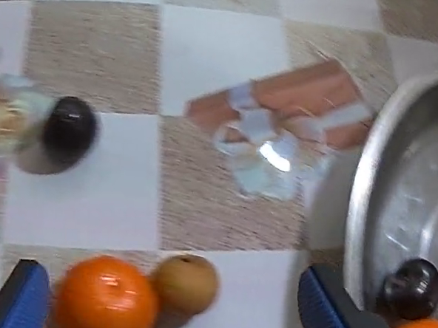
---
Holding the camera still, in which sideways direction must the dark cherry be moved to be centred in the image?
right
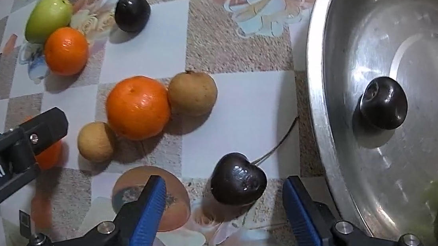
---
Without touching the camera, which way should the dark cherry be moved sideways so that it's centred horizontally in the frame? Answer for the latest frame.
left
